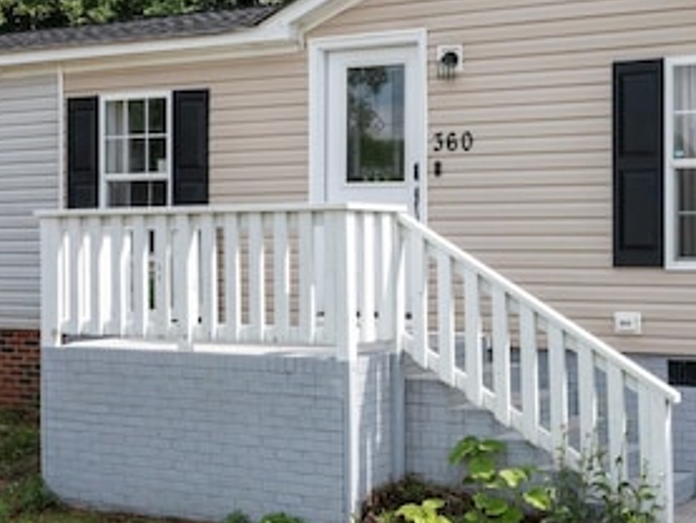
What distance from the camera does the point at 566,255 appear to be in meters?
6.71

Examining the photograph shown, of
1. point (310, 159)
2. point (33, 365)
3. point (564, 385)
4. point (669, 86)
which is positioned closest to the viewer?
point (564, 385)

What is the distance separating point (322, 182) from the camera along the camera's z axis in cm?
775

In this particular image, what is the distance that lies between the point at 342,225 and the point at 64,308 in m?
2.02

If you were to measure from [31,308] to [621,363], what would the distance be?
5.60 metres

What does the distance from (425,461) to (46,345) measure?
2.41 m

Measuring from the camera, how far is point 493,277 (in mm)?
5505

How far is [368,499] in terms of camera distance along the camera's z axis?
5561mm

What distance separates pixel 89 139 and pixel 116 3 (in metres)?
11.4

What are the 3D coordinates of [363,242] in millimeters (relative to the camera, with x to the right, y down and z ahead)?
(88, -100, 5696)

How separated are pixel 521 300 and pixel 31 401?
17.0 ft

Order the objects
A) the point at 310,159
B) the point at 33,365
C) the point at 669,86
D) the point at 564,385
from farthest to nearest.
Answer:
the point at 33,365 → the point at 310,159 → the point at 669,86 → the point at 564,385

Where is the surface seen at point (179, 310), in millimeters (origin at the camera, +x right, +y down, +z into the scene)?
(-920, 272, 6180)

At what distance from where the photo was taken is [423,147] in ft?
23.9

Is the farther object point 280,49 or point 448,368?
point 280,49

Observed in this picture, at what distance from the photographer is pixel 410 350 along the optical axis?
19.0ft

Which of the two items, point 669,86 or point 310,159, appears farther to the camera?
point 310,159

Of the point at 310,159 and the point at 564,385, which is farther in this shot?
the point at 310,159

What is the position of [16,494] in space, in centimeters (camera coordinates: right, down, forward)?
(-194, 138, 675)

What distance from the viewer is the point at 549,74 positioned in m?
6.79

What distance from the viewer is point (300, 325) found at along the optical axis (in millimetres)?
5752

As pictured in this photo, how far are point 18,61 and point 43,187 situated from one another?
103cm

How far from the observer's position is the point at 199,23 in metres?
8.88
